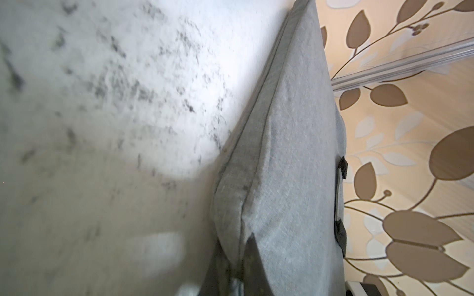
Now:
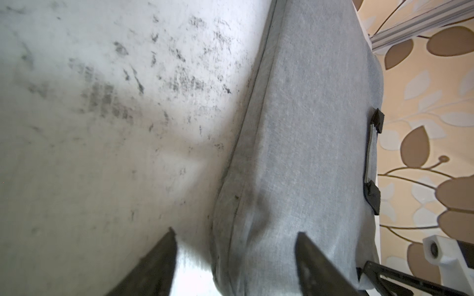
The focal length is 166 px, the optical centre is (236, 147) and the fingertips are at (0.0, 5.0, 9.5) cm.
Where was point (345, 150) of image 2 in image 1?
[325, 183]
